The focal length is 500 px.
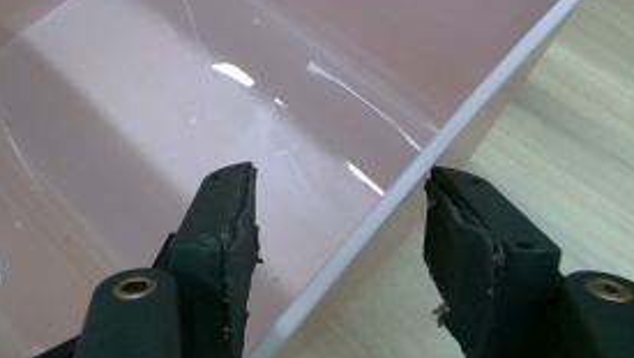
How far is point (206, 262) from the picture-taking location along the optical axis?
7.4 cm

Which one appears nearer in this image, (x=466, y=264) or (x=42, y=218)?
(x=466, y=264)

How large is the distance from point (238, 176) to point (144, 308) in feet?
0.12

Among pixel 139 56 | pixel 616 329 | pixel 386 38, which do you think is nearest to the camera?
pixel 616 329

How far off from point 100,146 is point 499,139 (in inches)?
7.06

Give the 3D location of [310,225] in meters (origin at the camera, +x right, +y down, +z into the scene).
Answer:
(-0.003, 0.019, 0.208)

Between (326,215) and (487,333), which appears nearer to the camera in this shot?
(487,333)

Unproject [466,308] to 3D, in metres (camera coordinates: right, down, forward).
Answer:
(0.024, 0.021, 0.083)

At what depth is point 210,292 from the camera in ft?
0.24

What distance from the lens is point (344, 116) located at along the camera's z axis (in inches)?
8.96

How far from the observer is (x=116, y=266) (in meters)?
0.20

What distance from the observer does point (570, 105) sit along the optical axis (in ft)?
0.77

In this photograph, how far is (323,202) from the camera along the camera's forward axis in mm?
212

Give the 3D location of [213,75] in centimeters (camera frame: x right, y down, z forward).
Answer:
(-5.0, -5.0, 23.7)

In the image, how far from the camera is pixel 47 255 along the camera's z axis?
0.20 metres

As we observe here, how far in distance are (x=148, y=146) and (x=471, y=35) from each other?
14.3cm

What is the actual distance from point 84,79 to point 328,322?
0.16 metres

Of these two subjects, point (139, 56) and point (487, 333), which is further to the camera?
point (139, 56)

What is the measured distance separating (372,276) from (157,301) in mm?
144

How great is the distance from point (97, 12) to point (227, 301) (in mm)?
228

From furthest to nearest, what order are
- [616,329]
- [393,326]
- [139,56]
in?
[139,56] → [393,326] → [616,329]

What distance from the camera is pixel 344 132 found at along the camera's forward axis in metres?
0.23

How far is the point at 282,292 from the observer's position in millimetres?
197
